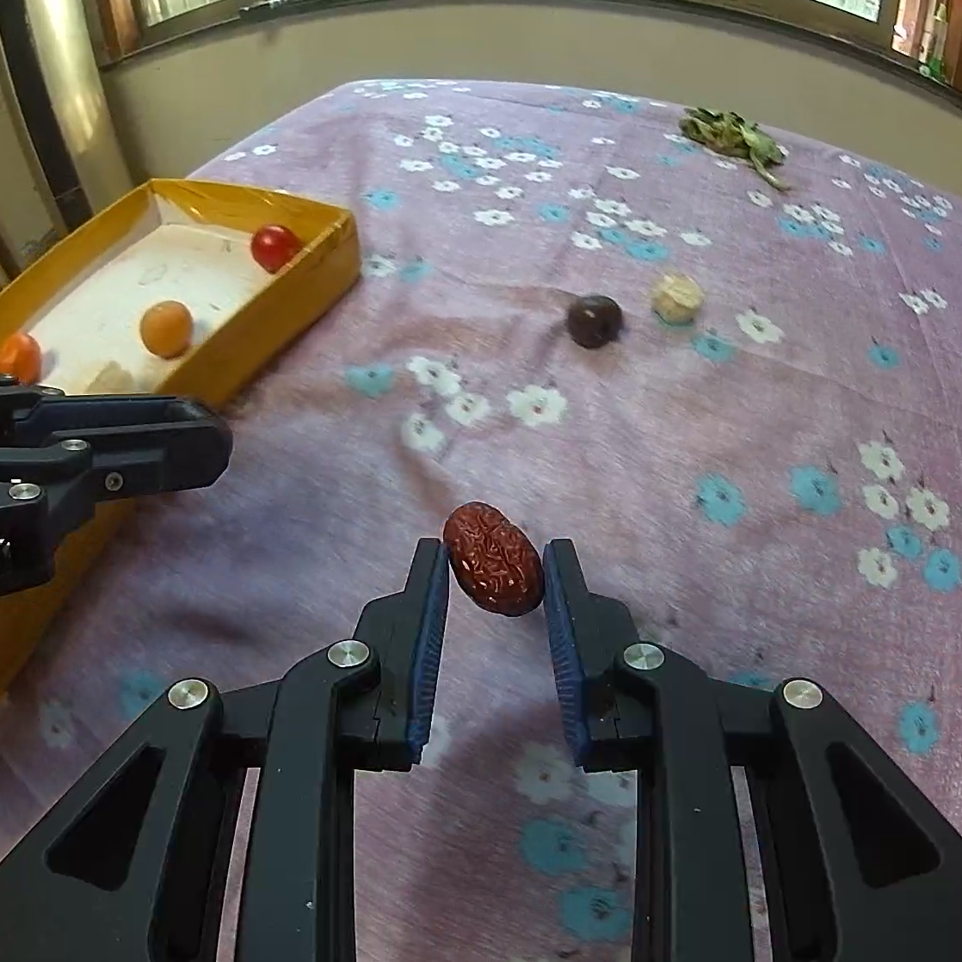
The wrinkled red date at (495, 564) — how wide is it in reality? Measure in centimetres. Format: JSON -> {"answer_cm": 1.9}
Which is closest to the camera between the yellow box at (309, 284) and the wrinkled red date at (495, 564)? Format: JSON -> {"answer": "wrinkled red date"}
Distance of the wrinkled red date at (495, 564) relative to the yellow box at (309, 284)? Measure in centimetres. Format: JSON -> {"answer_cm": 19.9}
